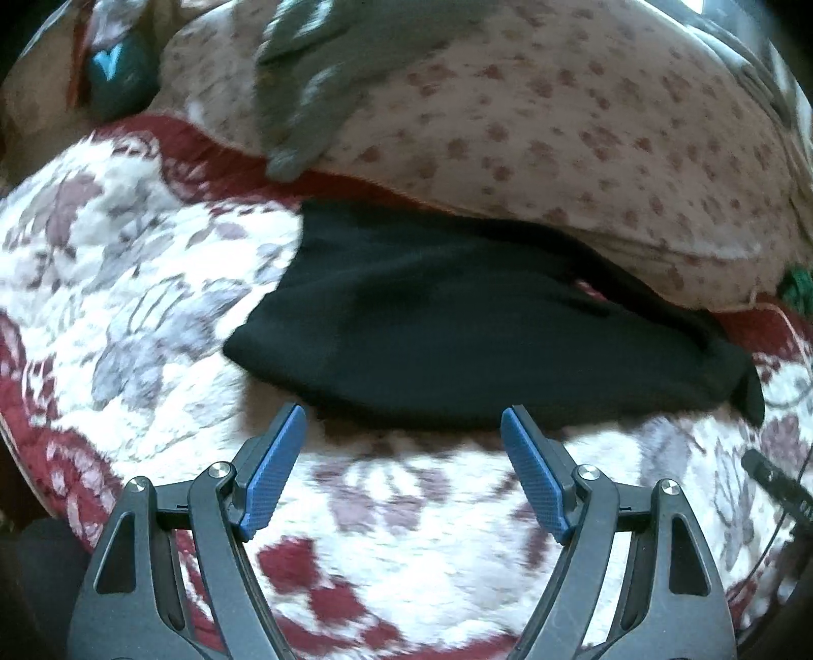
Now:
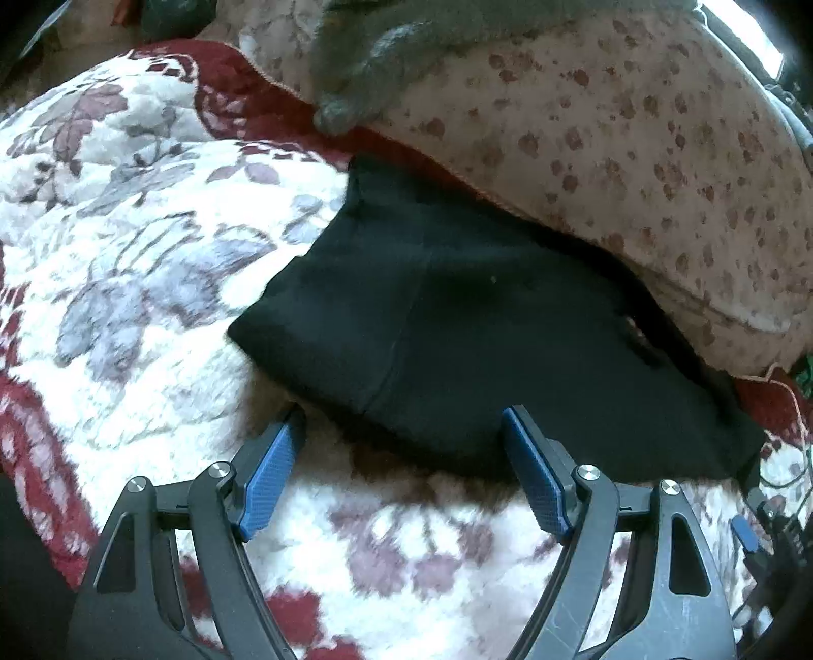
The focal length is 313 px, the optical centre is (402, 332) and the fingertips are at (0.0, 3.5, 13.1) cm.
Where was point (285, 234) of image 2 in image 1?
[256, 278]
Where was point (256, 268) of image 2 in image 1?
[237, 308]
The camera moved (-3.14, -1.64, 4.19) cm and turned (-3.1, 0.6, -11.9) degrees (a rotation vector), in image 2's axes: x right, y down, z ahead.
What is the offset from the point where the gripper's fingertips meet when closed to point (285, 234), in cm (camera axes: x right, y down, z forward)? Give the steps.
Match in image 1: (256, 278)
Lens distortion: too large to triangulate
Depth by eye ≈ 17.5 cm
Right of the camera ≈ -7.1 cm
Down from the camera ≈ -6.0 cm
From the fingertips = (right, down, depth) - fingertips = (-7.1, -6.0, 17.5) - (0.0, 3.5, 13.1) = (-7.1, -9.5, 4.4) cm
If I closed now, would that point be between the fingertips? no
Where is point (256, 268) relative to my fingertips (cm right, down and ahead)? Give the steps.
Match in image 1: (237, 308)
Lens distortion: too large to triangulate
Depth by eye ≈ 15.1 cm
Right of the camera ≈ -7.8 cm
Down from the camera ≈ -3.4 cm
From the fingertips = (right, down, depth) - fingertips = (-7.8, -3.4, 15.1) - (0.0, 3.5, 13.1) = (-7.8, -6.9, 2.0) cm
If I closed now, would that point be between the fingertips? no
